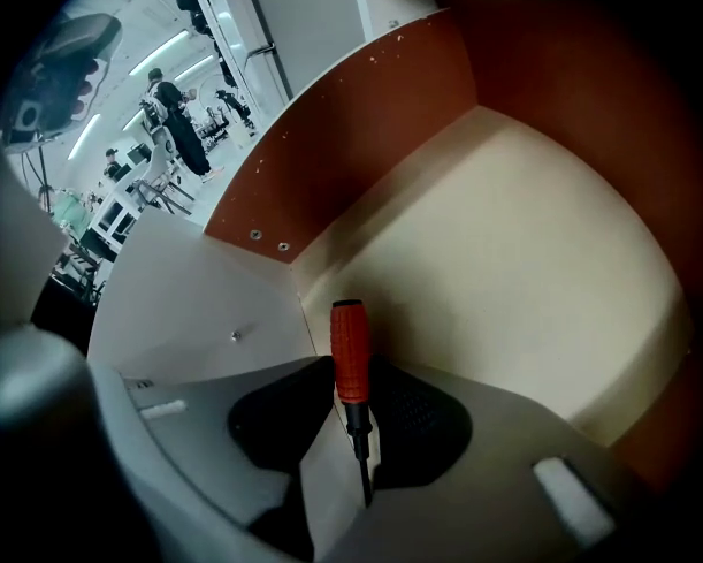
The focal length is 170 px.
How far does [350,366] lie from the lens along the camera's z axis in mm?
98

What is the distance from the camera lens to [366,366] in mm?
99

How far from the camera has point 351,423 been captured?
3.69 inches

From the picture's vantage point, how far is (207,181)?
1654mm

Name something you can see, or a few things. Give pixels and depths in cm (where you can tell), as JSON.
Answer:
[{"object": "screwdriver", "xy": [350, 370], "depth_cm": 9.8}, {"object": "open drawer", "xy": [516, 251]}]
